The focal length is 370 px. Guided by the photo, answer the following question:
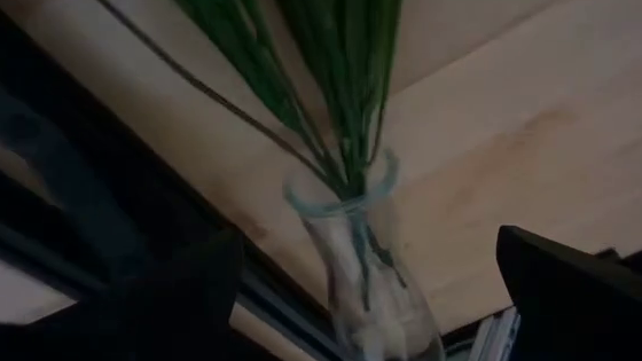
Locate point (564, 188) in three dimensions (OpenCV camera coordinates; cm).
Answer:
(13.3, 0.4, 19.5)

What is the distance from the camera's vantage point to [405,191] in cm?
18.2

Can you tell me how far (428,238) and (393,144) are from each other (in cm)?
7.0

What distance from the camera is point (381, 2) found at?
0.118 metres

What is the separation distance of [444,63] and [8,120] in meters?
0.147

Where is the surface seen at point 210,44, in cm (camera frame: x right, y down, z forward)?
(-3.8, -4.7, 12.9)

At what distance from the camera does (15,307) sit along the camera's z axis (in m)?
0.183

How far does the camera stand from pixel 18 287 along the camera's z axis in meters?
0.171

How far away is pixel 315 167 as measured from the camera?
164 millimetres

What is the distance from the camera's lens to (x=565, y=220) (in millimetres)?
212

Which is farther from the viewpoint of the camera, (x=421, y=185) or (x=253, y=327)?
(x=253, y=327)

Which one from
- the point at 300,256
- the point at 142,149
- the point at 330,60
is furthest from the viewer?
the point at 300,256

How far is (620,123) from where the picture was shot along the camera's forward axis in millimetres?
172

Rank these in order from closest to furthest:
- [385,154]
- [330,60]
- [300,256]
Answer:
1. [330,60]
2. [385,154]
3. [300,256]

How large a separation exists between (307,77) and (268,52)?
19 millimetres

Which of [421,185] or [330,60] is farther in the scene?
[421,185]

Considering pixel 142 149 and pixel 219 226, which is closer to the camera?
pixel 142 149

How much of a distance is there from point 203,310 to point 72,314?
0.100 feet

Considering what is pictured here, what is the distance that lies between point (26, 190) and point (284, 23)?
107mm

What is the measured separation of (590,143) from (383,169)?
10.8cm

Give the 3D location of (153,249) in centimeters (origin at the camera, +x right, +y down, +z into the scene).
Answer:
(-5.9, 2.4, 13.3)

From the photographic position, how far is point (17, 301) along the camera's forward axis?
0.180 meters

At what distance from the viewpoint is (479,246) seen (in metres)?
0.217
